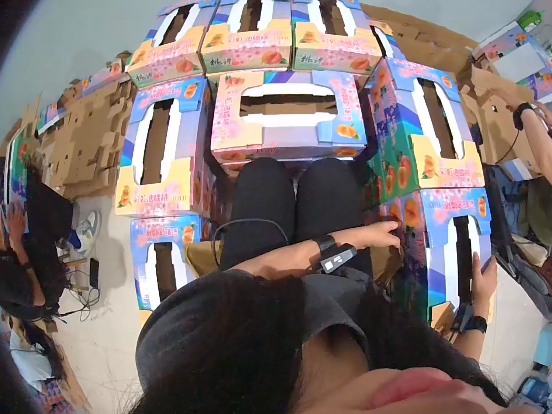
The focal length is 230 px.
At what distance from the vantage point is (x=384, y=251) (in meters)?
0.50

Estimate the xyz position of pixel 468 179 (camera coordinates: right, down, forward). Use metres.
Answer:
(0.478, -0.069, 0.414)

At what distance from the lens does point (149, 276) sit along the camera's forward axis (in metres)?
0.56

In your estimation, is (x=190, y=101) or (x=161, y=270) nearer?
(x=190, y=101)

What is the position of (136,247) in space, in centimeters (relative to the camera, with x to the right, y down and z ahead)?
(-42.0, 11.8, 56.9)

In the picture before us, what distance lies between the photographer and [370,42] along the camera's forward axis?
48.3 cm

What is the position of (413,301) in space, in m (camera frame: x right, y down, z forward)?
(0.319, 0.235, 0.437)

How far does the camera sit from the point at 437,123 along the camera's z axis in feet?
1.72

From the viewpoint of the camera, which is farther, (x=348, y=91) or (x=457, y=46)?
(x=457, y=46)

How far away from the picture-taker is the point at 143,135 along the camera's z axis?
0.54 metres

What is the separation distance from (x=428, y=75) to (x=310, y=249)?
1.945 feet

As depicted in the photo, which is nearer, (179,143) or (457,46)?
(179,143)

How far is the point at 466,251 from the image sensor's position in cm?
39.5

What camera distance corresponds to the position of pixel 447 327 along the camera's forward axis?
33.7cm

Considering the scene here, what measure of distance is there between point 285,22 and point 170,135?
0.45 m

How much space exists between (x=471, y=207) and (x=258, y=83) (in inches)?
25.59

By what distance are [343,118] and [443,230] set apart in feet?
1.23

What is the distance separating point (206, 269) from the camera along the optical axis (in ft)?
1.60

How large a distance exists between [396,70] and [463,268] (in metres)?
0.55

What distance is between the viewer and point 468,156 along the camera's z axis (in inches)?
16.62

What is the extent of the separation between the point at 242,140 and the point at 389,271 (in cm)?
48.7
